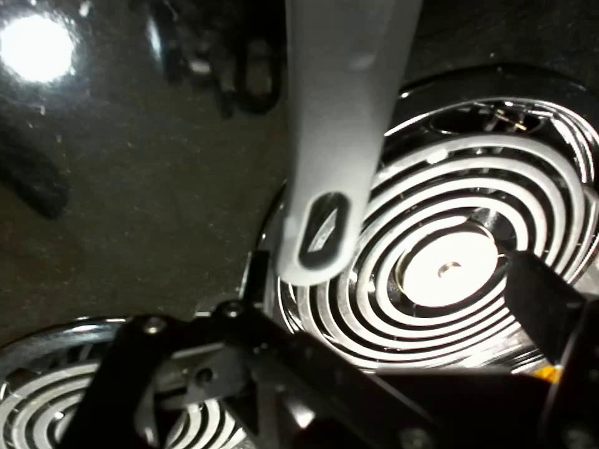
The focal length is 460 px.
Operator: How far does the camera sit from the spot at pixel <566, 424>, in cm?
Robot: ~7.1 centimetres
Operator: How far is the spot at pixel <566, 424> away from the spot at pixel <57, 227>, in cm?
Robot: ~21.6 centimetres
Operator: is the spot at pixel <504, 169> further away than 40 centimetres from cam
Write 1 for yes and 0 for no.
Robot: 0
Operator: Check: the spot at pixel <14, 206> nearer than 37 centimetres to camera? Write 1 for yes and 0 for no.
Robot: 1
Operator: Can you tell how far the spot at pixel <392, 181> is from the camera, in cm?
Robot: ~22.8 centimetres
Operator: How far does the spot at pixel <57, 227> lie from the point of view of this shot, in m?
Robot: ~0.218 metres
